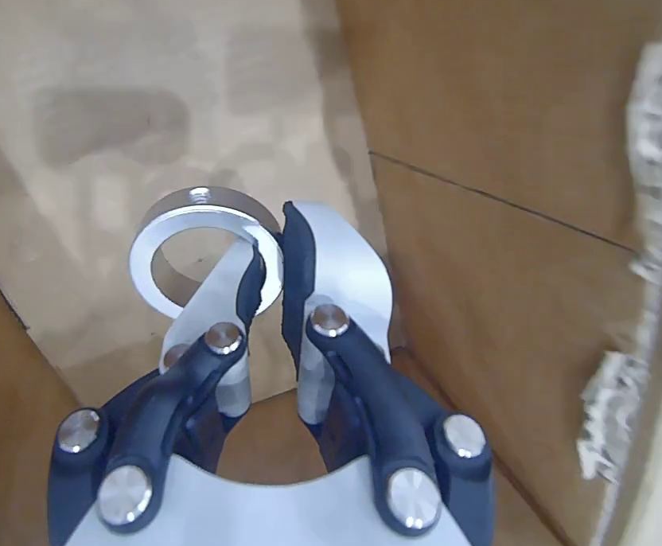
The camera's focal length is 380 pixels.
Let me know the depth of the surface at column 586, row 114. Reply in plain English. -> About 9 cm from the camera.
distance camera the surface at column 258, row 424
Reply in plain English. -> Approximately 26 cm.
Hey, which is nearer the camera, the surface at column 295, row 504 or the surface at column 333, row 253? Reply in plain English. -> It looks like the surface at column 295, row 504 is nearer.
Which one is more distant from the lens: the surface at column 95, row 199 or the box at column 487, row 29? Reply in plain English. -> The more distant is the surface at column 95, row 199.
